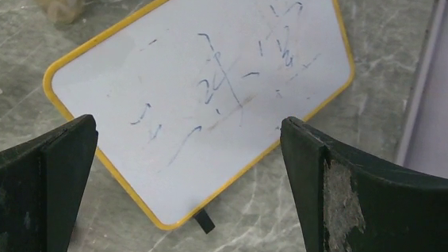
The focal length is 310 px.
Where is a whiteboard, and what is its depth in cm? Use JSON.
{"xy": [189, 88], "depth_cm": 29.7}
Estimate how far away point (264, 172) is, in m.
0.380
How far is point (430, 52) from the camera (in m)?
0.458
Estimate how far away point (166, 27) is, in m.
0.271
